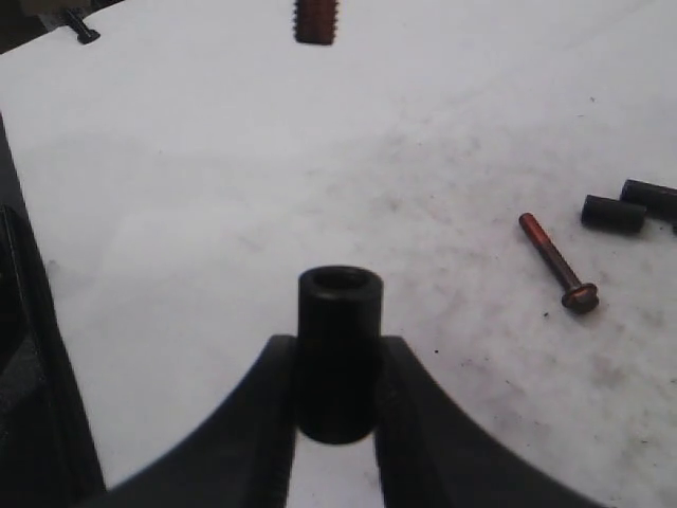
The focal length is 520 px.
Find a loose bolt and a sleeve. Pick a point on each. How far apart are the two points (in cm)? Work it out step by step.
Loose bolt: at (560, 266), depth ~ 31.1 cm
Sleeve: at (339, 307), depth ~ 10.5 cm
Gap across the image ~ 13.3 cm
Depth gap = 31.1 - 10.5 = 20.6 cm
Total distance = sqrt(gap across the image**2 + depth gap**2) = sqrt(13.3**2 + 20.6**2) = 24.5 cm
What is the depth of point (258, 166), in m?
0.42
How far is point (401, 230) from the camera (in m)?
0.36
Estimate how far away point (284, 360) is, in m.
0.10
